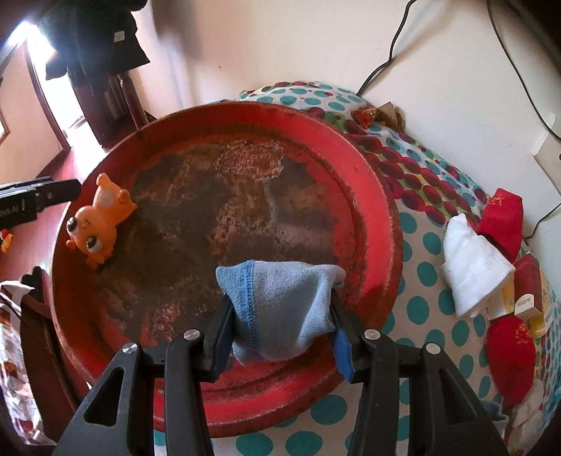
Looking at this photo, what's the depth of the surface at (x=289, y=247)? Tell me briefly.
Maybe 17.1 cm.

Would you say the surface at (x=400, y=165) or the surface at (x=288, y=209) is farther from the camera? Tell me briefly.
The surface at (x=400, y=165), I'd say.

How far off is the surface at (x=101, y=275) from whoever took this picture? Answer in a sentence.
Its depth is about 15.1 cm.

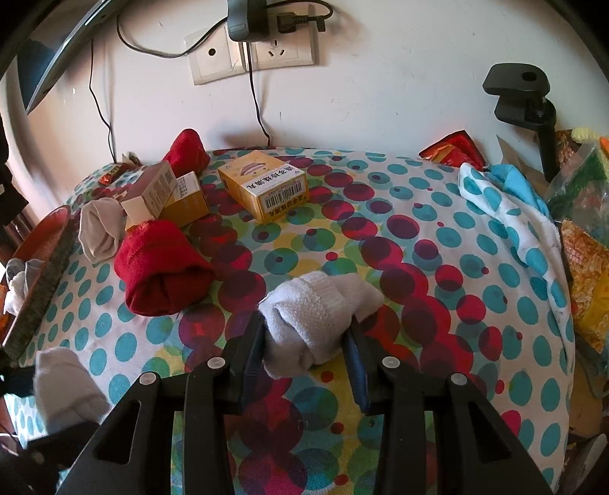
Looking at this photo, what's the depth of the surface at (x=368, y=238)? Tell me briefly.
Maybe 17.5 cm.

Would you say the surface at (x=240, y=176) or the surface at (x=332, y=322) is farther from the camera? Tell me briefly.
The surface at (x=240, y=176), I'd say.

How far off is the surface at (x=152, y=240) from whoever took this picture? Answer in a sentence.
Its depth is about 13.5 cm.

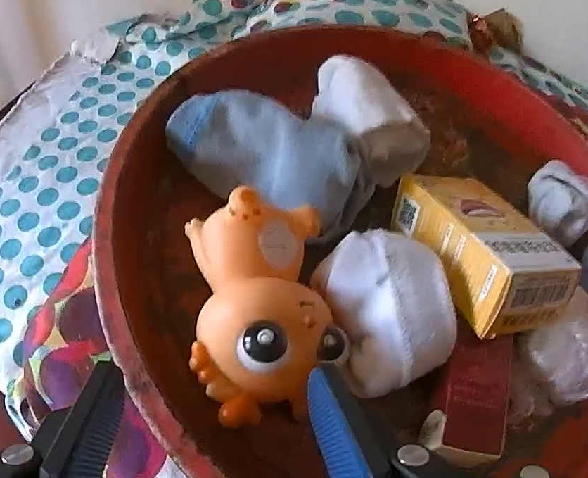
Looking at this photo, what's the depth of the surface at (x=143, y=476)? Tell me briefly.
Maybe 14.0 cm.

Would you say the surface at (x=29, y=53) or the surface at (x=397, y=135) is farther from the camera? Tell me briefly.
The surface at (x=29, y=53), I'd say.

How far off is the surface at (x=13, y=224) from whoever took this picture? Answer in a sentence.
Its depth is about 35.8 cm.

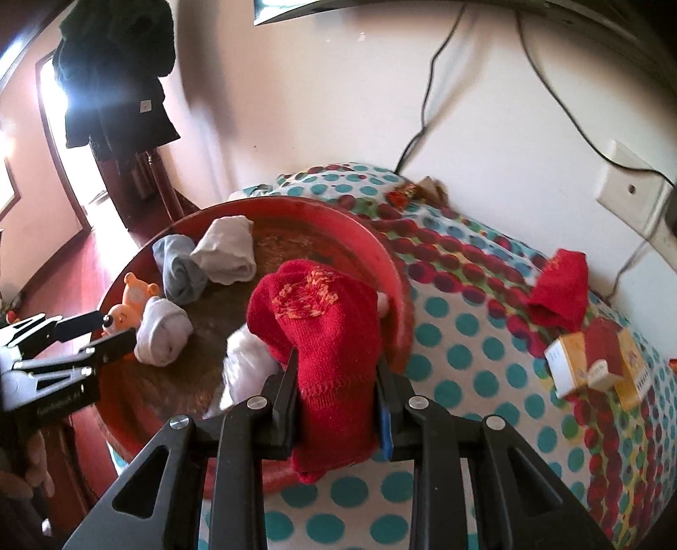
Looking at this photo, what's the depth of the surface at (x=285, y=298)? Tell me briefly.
Maybe 10.7 cm.

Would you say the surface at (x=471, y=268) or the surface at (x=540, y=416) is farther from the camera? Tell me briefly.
The surface at (x=471, y=268), I'd say.

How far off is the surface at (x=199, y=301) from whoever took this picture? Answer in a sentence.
Its depth is about 24.8 cm.

